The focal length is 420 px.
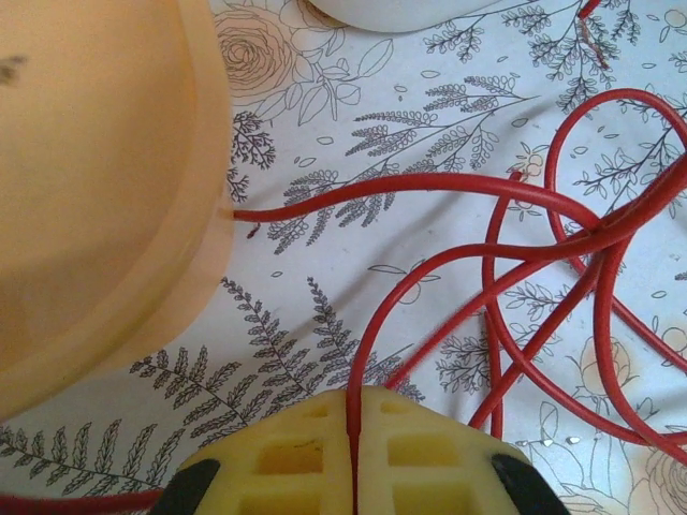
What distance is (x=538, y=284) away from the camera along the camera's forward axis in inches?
5.27

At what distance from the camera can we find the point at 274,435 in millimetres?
72

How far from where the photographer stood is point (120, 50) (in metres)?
0.141

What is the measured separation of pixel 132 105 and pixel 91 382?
0.088 m

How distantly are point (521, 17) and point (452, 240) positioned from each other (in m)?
0.098

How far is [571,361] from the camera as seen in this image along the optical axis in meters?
0.128

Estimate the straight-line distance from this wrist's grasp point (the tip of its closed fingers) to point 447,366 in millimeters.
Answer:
43

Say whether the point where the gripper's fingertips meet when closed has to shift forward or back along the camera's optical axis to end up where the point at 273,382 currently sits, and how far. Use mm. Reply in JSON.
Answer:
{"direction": "forward", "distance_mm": 28}

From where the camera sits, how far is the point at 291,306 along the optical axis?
0.127 metres

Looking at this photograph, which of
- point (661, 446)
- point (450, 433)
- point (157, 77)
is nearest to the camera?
point (450, 433)

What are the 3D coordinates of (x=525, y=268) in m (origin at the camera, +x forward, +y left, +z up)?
(0.112, -0.048, -0.003)

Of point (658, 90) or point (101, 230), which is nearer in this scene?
point (101, 230)

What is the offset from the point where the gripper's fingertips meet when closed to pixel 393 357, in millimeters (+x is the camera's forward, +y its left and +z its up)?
(32, -12, 4)

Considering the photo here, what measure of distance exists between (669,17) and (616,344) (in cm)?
13.7

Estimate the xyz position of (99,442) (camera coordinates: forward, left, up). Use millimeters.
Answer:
(114, 69, -51)

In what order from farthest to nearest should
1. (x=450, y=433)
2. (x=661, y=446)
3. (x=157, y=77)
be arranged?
(x=157, y=77)
(x=661, y=446)
(x=450, y=433)

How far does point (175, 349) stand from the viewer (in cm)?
12.2

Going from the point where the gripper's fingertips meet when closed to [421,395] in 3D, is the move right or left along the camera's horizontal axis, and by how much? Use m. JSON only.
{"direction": "right", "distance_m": 0.020}

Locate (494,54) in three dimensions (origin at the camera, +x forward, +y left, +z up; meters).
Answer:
(0.157, -0.056, 0.077)

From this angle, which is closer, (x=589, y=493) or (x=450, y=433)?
(x=450, y=433)

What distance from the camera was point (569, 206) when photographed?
0.080 metres

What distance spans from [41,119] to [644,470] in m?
0.215

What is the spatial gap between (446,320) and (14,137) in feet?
0.485

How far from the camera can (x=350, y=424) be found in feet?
0.245

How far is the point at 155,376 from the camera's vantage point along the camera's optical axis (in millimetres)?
120

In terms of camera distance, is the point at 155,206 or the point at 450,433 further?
the point at 155,206

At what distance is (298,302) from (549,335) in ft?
0.232
